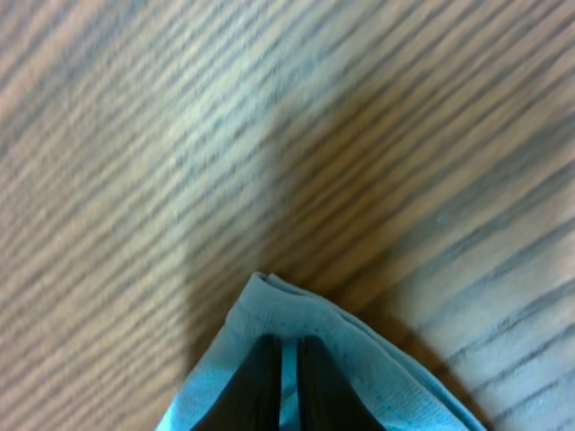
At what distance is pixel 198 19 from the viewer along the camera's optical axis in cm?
8.6

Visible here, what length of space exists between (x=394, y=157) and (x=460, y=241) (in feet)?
0.08

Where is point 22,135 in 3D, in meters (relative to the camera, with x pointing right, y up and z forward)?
(-0.067, 0.020, 0.098)

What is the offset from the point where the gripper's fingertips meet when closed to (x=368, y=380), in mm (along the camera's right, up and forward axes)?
(19, -5, -2)

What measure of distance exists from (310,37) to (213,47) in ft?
0.07

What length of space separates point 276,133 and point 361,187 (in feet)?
0.07

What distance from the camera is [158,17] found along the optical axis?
0.09 metres

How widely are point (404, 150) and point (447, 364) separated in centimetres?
5.3

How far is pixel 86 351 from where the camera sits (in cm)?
10.8

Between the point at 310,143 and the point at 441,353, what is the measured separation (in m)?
0.06

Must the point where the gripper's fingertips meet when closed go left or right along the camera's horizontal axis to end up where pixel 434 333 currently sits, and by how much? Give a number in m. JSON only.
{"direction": "right", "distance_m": 0.035}

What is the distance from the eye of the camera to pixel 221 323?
0.10 metres

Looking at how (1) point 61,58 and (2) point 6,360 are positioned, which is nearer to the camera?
(1) point 61,58

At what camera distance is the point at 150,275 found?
10.0cm

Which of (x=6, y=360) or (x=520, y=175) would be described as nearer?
(x=520, y=175)

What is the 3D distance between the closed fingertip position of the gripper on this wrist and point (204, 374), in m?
0.02

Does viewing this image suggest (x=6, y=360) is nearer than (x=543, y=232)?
No

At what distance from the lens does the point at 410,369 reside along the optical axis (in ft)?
0.31

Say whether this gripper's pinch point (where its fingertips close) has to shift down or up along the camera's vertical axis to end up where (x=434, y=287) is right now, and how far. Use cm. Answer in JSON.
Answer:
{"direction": "up", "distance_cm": 1.8}

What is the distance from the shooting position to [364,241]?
0.296 ft

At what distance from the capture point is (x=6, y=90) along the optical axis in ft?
0.31

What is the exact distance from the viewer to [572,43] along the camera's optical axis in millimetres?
76

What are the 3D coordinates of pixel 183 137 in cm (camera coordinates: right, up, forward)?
(-2.4, 1.9, 9.2)

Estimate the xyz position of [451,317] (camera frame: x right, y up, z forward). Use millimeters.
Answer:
(39, -24, 91)

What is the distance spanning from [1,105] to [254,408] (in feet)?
0.31
